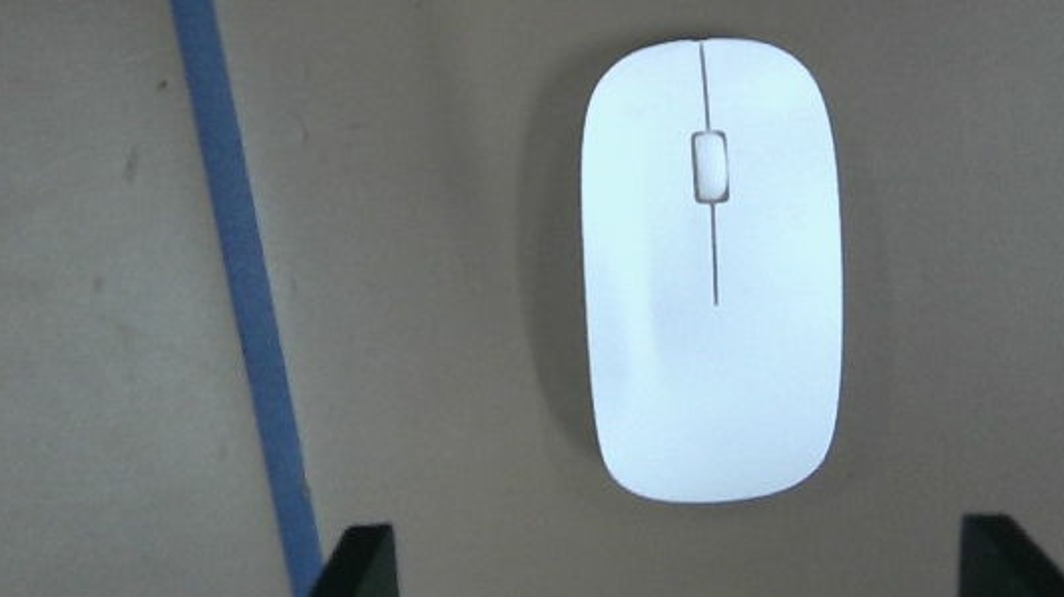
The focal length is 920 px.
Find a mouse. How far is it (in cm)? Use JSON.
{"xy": [712, 241], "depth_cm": 20.2}
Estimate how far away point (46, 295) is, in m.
0.23
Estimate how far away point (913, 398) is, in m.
0.23
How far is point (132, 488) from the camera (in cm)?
24.0
